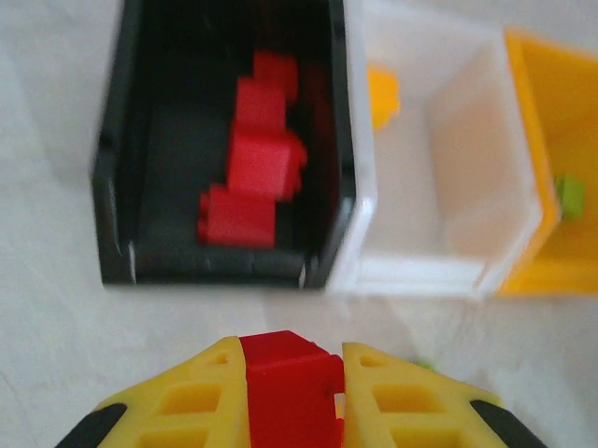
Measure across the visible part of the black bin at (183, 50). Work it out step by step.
Physical size ≈ 11.9 cm
Edges: (98, 143), (351, 143)
Apparent size = 351 − 98 = 253 px
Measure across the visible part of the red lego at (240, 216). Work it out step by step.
Physical size ≈ 4.4 cm
Edges: (200, 213), (275, 220)
Apparent size = √((275 − 200)² + (220 − 213)²) = 75 px
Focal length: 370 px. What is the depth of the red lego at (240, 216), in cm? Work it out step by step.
Distance = focal length × physical size ÷ apparent size = 370 × 4.4 ÷ 75 = 21.7 cm
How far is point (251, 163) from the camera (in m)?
0.203
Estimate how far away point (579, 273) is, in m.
0.258
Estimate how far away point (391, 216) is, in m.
0.277
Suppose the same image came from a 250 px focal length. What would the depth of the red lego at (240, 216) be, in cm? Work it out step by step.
Distance = focal length × physical size ÷ apparent size = 250 × 4.4 ÷ 75 = 14.7 cm
